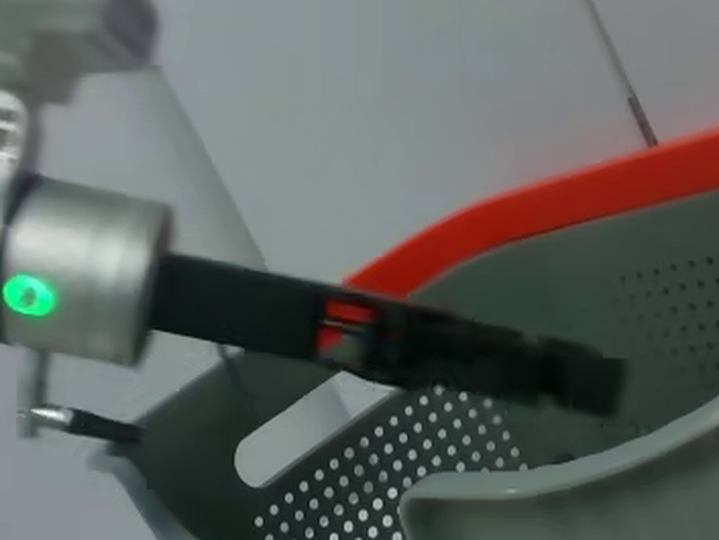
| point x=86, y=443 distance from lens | 84.1 cm |
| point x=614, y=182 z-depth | 57.7 cm |
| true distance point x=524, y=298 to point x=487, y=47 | 12.9 cm |
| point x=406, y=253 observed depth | 64.9 cm |
